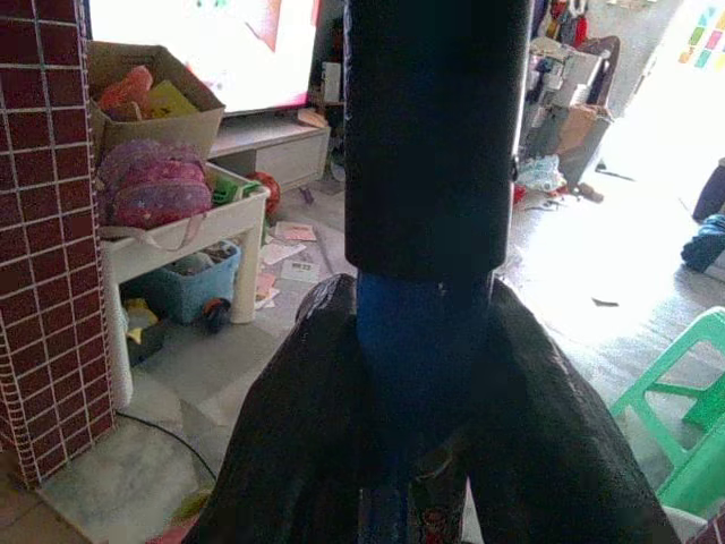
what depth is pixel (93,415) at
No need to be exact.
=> Depth: 86 cm.
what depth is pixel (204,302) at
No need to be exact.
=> Depth: 124 cm.
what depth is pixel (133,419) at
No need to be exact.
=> Depth: 97 cm.
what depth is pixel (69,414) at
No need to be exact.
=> Depth: 81 cm.
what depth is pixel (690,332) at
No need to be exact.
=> Depth: 109 cm.
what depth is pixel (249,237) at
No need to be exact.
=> Depth: 116 cm.
